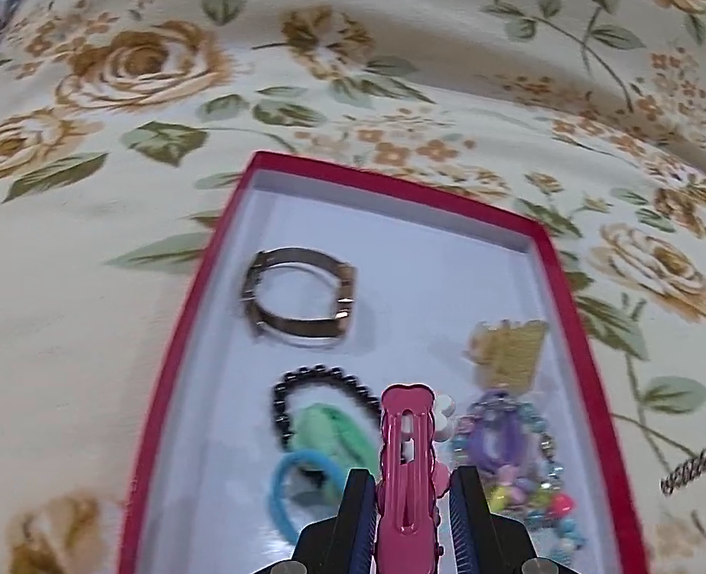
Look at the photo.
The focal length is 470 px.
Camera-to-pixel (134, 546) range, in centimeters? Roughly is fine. 13
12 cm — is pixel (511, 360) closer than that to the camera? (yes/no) no
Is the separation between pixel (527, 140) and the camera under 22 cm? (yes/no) no
